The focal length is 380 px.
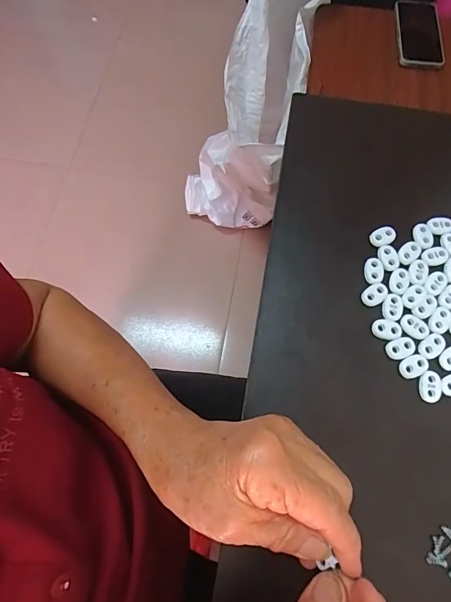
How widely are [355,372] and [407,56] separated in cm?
65.8

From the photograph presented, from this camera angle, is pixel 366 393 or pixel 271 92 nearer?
pixel 366 393

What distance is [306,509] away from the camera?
0.598 ft

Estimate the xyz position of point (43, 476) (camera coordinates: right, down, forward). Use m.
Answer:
(-0.114, 0.110, 0.253)

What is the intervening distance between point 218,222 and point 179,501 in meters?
0.996

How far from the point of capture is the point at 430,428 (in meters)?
0.271

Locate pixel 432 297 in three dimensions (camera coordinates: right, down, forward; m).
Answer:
(0.168, -0.003, 0.295)

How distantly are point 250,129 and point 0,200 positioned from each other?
1311mm

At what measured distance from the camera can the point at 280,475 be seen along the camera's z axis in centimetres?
18.0

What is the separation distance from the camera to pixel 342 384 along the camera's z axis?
289 millimetres

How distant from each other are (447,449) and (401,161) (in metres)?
0.244

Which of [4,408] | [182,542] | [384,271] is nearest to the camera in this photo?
[4,408]

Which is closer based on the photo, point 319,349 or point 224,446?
point 224,446

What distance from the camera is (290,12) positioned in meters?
0.782

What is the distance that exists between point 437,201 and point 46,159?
4.771 feet

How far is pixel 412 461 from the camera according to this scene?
0.267 meters

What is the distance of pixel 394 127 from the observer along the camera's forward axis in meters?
0.333

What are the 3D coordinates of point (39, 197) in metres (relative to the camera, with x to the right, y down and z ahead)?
(-0.759, -0.428, 1.587)

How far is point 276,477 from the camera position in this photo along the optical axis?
0.179 metres

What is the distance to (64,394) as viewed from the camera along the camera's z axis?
29.8 cm

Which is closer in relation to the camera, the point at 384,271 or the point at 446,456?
the point at 446,456

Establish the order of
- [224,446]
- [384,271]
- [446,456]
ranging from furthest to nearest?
[384,271] > [446,456] > [224,446]

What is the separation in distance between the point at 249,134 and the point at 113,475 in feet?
2.345
